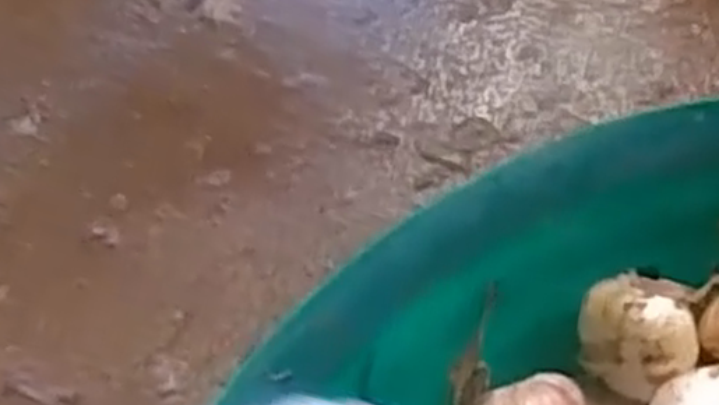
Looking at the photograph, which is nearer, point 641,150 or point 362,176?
point 641,150

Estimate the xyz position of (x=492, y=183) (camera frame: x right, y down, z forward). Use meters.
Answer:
(0.055, -0.008, 0.447)

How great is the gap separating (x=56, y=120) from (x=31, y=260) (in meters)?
0.097

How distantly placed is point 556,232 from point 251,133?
0.267 m

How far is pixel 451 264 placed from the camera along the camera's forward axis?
44.8 centimetres

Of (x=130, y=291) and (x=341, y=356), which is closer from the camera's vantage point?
(x=341, y=356)

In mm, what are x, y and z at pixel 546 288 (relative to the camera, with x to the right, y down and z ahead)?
(82, 38, 473)

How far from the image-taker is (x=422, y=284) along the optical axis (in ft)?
1.457

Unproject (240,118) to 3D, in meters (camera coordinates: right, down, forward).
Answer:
(-0.073, -0.053, 0.685)

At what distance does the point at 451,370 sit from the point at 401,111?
250 mm

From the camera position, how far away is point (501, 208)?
1.482 feet

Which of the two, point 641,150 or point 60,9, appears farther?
point 60,9

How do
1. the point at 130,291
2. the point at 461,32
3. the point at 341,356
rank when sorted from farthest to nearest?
the point at 461,32 > the point at 130,291 > the point at 341,356

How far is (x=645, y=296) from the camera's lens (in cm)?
45.7

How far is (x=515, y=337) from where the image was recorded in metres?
0.474

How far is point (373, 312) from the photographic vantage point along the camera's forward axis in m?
0.436

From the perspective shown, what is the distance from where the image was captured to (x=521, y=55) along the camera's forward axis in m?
0.695

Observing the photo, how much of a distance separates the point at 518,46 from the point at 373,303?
31.5cm

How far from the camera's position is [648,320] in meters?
0.451

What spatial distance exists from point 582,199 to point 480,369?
0.087 meters

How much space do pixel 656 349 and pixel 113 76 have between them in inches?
16.04

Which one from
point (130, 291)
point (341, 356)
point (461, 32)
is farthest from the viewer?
point (461, 32)

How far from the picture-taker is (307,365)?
0.424 metres
